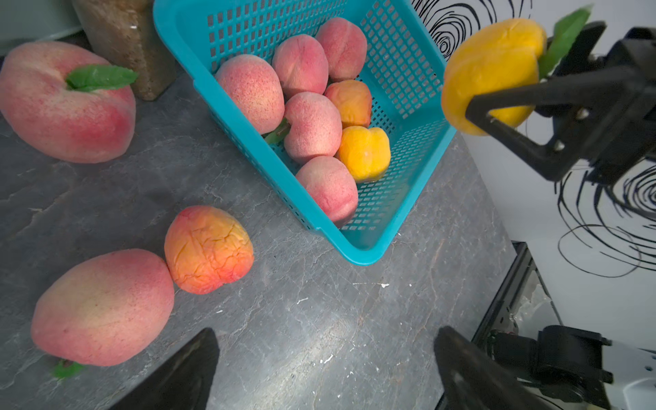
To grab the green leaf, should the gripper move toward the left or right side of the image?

right

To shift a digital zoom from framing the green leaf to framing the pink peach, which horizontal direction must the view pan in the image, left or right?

left

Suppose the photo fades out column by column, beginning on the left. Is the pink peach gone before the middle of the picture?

yes

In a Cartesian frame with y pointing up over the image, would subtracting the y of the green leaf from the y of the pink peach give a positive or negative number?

negative

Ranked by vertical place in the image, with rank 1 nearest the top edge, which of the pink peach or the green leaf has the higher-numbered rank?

the pink peach

